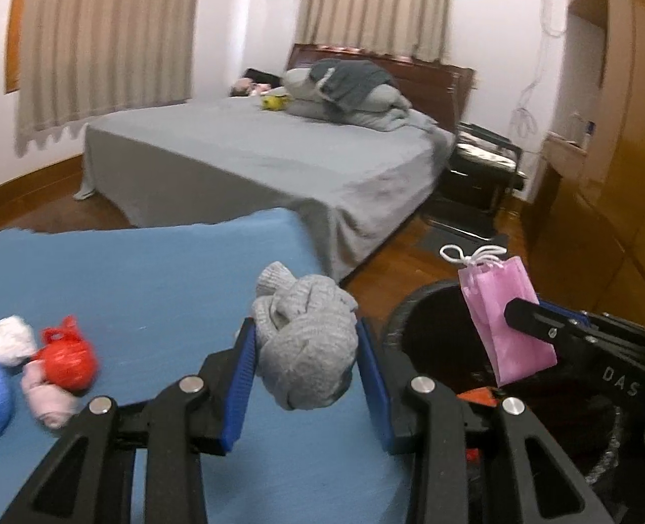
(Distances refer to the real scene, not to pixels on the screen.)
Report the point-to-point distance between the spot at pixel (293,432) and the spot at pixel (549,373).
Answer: 37.0 centimetres
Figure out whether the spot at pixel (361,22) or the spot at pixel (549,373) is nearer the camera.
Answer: The spot at pixel (549,373)
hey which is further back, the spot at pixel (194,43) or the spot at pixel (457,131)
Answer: The spot at pixel (194,43)
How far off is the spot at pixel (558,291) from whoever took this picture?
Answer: 100.2 centimetres
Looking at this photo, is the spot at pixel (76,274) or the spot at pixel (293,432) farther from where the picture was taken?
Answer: The spot at pixel (76,274)
